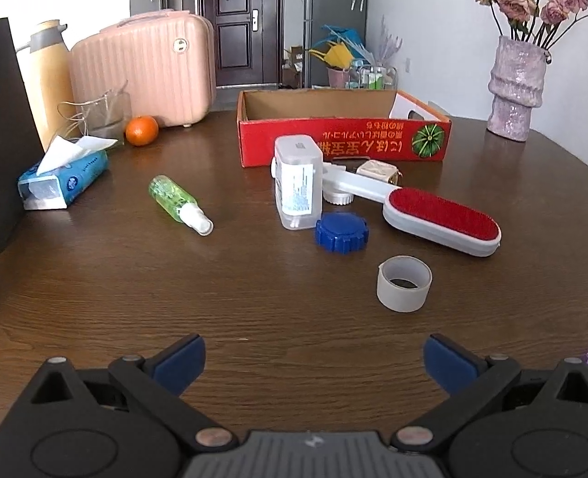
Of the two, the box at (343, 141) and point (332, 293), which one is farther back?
box at (343, 141)
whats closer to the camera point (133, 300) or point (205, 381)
point (205, 381)
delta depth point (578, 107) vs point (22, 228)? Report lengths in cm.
22.0
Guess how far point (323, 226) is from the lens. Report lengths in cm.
34.1
